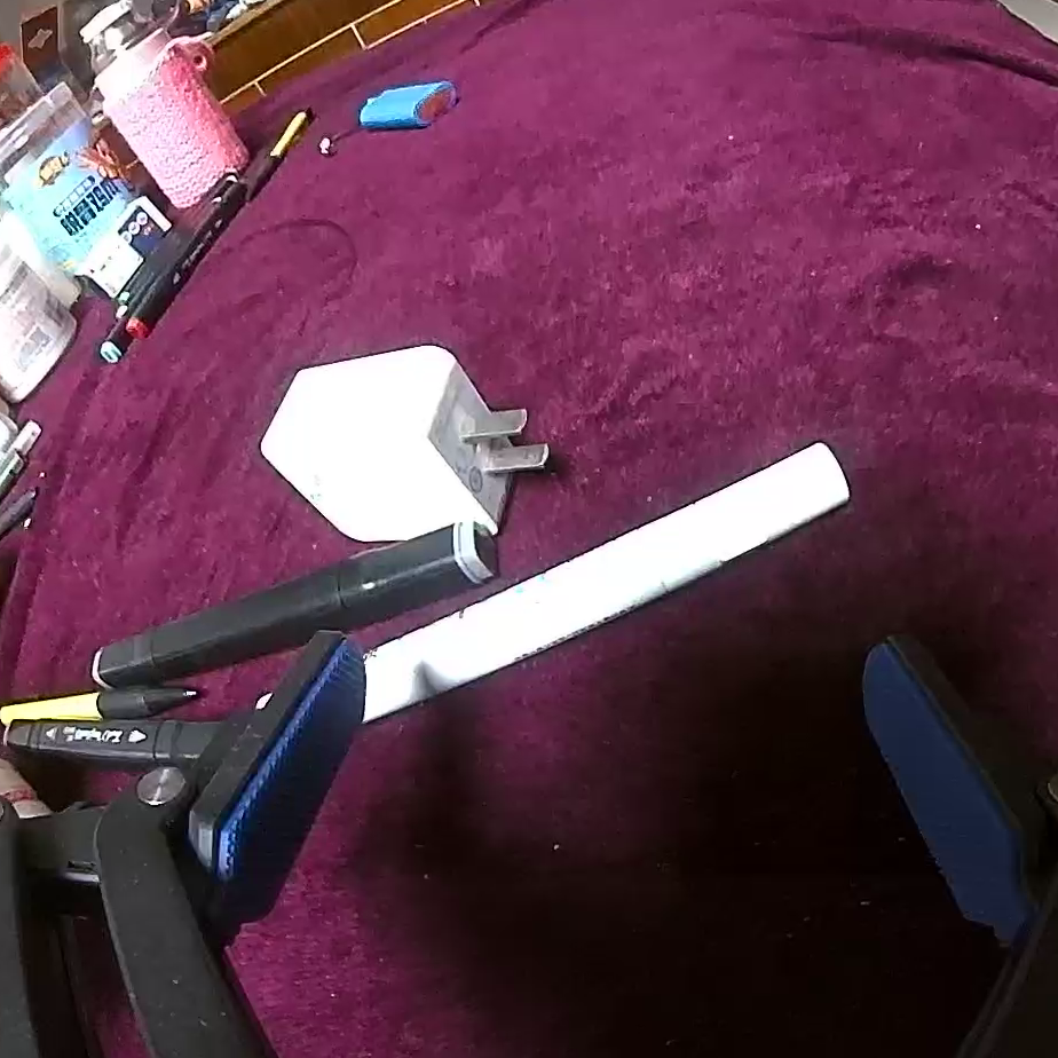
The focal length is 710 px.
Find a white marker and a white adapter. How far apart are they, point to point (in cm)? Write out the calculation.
White marker: at (723, 527), depth ≈ 13.9 cm
White adapter: at (392, 444), depth ≈ 14.4 cm
Gap across the image ≈ 7.1 cm
Depth gap = 14.4 - 13.9 = 0.5 cm
Straight-line distance = √(gap across the image² + depth gap²) = √(7.1² + 0.5²) = 7.1 cm
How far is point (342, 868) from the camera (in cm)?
12.7
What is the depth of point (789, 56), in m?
0.290
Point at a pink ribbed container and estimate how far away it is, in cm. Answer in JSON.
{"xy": [163, 108], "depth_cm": 40.2}
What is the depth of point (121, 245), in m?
0.421
